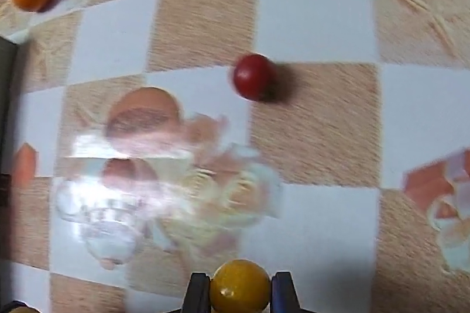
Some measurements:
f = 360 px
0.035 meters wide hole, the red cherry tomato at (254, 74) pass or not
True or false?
True.
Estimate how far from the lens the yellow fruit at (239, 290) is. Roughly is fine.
About 11 centimeters from the camera.
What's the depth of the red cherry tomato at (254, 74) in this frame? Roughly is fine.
17 centimeters, roughly.
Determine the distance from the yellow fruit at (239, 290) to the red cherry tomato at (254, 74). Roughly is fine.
About 10 centimeters, straight-line.
